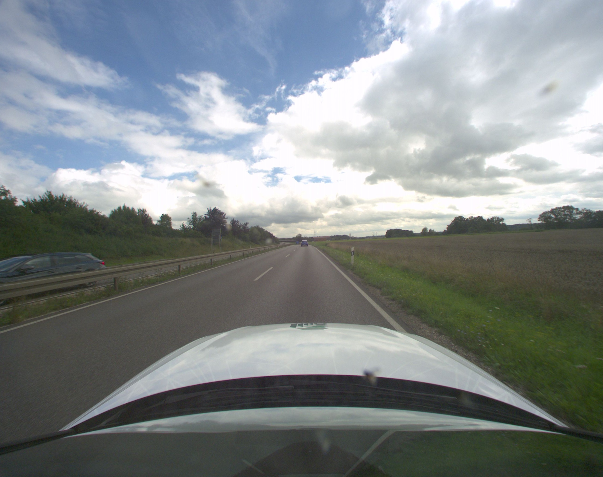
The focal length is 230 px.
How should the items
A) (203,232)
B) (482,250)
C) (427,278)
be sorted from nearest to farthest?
(427,278) < (482,250) < (203,232)

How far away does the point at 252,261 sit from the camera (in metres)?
17.4

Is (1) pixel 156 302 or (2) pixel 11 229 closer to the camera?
(1) pixel 156 302

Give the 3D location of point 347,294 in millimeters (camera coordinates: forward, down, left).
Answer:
(6098, 1534, -1142)

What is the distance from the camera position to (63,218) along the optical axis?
2819 cm

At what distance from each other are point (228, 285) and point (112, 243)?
32.1m

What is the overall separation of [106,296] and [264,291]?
16.7 feet

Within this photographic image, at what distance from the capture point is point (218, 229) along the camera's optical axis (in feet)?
157

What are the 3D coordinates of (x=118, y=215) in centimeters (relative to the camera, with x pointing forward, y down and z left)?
(4327, -418, 3582)

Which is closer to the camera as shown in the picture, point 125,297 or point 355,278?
point 125,297

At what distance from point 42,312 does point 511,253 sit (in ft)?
62.7

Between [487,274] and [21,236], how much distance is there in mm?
36930

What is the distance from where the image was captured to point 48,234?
25020 mm

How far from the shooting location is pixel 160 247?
3797 centimetres

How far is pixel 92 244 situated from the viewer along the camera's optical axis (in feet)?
91.4

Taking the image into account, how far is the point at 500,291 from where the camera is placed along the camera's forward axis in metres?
6.07

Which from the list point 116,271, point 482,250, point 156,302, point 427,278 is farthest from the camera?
point 482,250

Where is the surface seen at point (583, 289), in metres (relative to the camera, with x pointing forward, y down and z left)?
(5.18, 1.18, -6.37)

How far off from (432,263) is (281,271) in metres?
7.37

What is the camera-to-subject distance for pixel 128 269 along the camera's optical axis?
8.24m

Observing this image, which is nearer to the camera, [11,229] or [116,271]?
[116,271]

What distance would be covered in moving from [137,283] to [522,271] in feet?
44.3

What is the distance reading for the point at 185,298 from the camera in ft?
20.6
